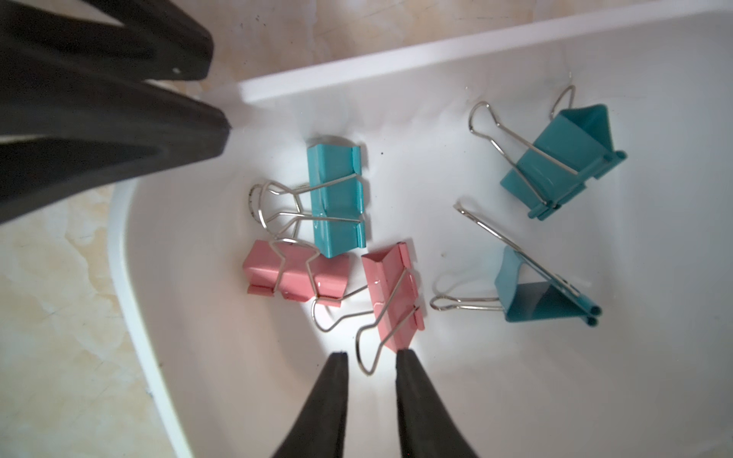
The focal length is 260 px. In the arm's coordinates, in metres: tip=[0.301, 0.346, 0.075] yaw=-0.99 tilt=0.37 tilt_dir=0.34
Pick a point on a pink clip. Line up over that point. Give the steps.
Pink clip: pixel (392, 293)
Where the gripper would land: (360, 304)
Gap right in the picture ≈ 0.017 m
Gap up in the picture ≈ 0.011 m
Picture right, in the arm's axes = (cos(yaw), sin(yaw)) = (cos(-0.99), sin(-0.99)) = (0.549, -0.836)
Picture up, in the arm's axes = (-sin(yaw), cos(yaw)) = (0.836, 0.549)
Move = gap right × picture right + gap up × picture up = 0.017 × (0.549, -0.836) + 0.011 × (0.836, 0.549) = (0.019, -0.008) m
New position = tip + move = (0.301, 0.346) + (0.019, -0.008) = (0.320, 0.338) m
Distance to move = √(0.019² + (-0.008)²) = 0.021 m
Lined up before moving (within 0.02 m)? 0.021 ≥ 0.02, so no
